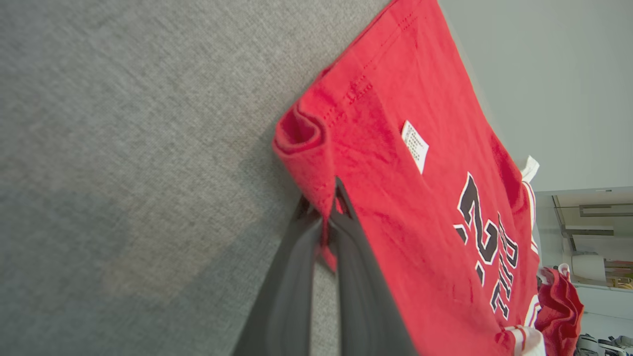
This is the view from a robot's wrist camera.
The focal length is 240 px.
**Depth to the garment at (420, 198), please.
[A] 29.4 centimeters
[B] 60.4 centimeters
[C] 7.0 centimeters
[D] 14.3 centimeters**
[D] 14.3 centimeters

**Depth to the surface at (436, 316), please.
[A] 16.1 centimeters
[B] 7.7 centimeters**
[A] 16.1 centimeters

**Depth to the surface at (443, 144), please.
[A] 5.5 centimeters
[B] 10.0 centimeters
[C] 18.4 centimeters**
[C] 18.4 centimeters

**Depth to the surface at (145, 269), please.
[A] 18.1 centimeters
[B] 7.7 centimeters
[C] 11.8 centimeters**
[B] 7.7 centimeters

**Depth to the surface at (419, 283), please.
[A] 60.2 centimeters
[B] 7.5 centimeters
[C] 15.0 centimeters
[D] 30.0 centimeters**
[C] 15.0 centimeters

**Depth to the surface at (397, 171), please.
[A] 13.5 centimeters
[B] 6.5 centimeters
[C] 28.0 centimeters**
[A] 13.5 centimeters

